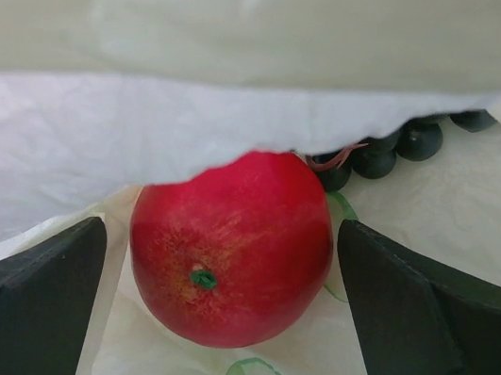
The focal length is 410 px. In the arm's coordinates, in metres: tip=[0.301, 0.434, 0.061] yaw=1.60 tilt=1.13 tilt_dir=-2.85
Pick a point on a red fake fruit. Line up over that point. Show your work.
Red fake fruit: pixel (230, 231)
Spot straight below the gripper: (220, 228)
Offset right in the picture ≈ 0.018 m
Offset up in the picture ≈ -0.003 m
Picture right, in the arm's axes = (cos(yaw), sin(yaw)) = (cos(1.60), sin(1.60)) = (-0.029, 1.000)
Picture up, in the arm's axes = (-sin(yaw), cos(yaw)) = (-1.000, -0.029)
Move = offset right × picture right + offset up × picture up = 0.018 × (-0.029, 1.000) + (-0.003) × (-1.000, -0.029) = (0.002, 0.018) m
Target = tip + move = (0.301, 0.434) + (0.002, 0.018) = (0.303, 0.452) m
Distance to move = √(0.002² + 0.018²) = 0.018 m
Lined up to begin with (within 0.02 m)? 0.018 < 0.02, so yes
